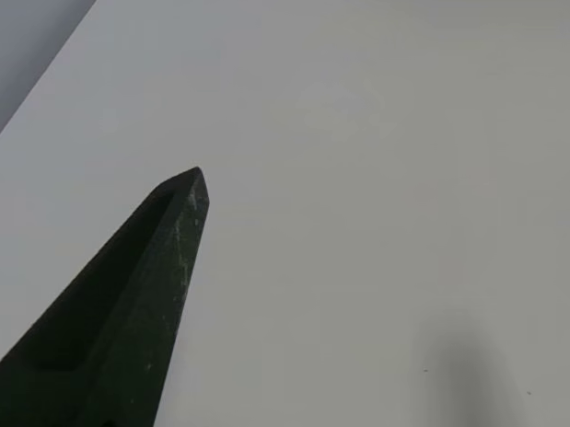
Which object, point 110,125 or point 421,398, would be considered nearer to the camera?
point 421,398

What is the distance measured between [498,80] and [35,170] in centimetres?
24.1

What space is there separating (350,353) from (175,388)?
6.1 cm

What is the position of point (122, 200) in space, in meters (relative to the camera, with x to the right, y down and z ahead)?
(-0.074, -0.006, 0.291)

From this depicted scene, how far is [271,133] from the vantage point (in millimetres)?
301

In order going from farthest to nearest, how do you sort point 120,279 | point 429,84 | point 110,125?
point 110,125 > point 429,84 > point 120,279

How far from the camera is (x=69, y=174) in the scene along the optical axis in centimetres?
31.6

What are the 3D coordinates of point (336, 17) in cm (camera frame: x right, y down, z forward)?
(3.3, -12.4, 37.4)

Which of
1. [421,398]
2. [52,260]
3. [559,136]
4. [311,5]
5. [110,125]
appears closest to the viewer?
[421,398]

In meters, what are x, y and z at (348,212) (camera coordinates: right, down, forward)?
(0.028, -0.001, 0.250)

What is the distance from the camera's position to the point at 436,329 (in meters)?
0.20

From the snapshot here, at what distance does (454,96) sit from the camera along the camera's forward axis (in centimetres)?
28.9

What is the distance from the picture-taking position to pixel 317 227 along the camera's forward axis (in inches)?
9.75

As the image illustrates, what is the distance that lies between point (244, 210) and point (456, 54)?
0.486 ft

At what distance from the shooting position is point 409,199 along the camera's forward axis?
24.7cm

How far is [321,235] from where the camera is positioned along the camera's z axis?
24.5 centimetres

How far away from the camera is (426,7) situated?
358mm

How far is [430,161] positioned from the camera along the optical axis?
25.9cm

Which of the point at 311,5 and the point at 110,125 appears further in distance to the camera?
the point at 311,5

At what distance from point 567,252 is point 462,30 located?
172 millimetres

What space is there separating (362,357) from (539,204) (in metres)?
0.10

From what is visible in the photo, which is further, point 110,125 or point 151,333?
point 110,125

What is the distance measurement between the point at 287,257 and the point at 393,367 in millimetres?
67
